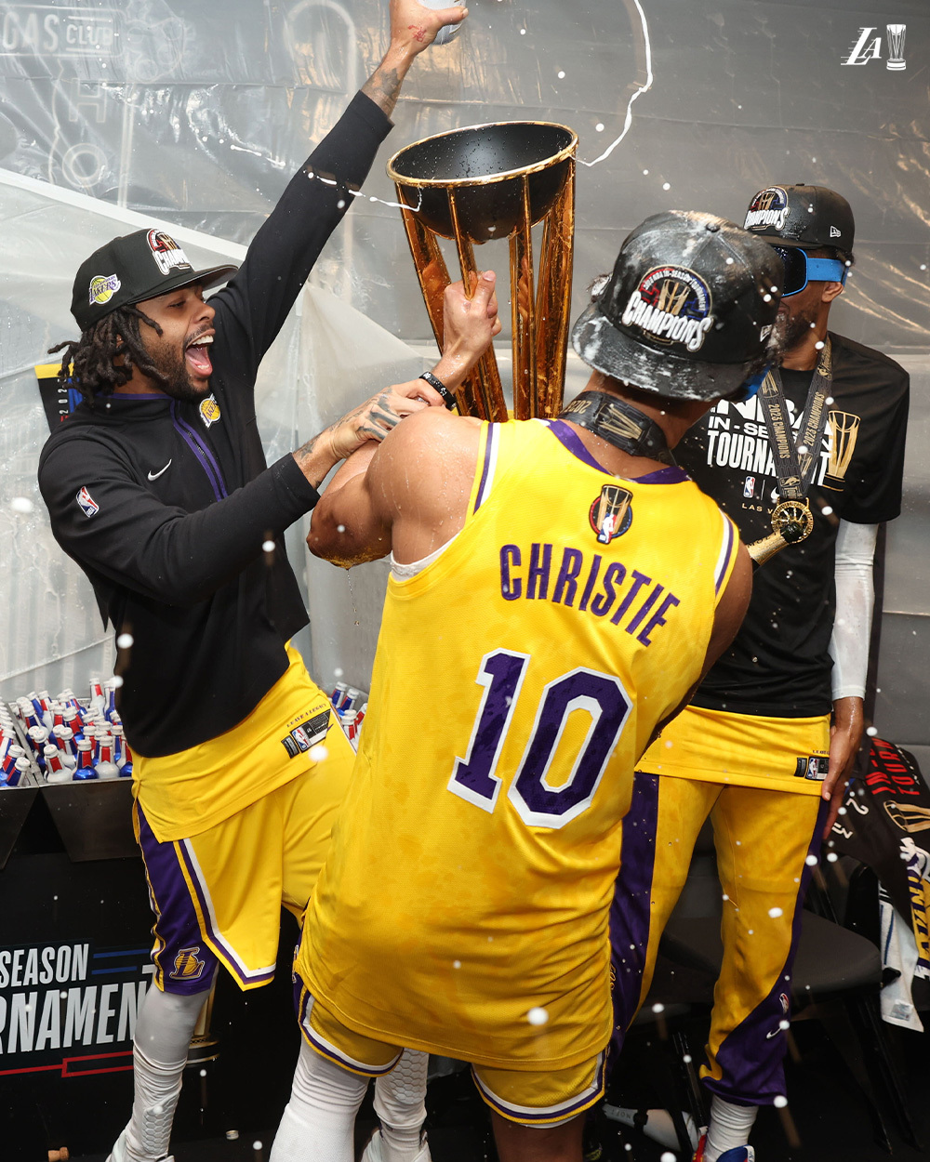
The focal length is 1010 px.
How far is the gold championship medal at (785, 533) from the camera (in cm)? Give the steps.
Edge pixels: (747, 549), (810, 511)
True size: about 14.9 cm
Apparent size = sqrt((810 - 747)^2 + (549 - 511)^2) = 74 px
Depth = focal length * true size / apparent size = 1010 * 14.9 / 74 = 203.4 cm
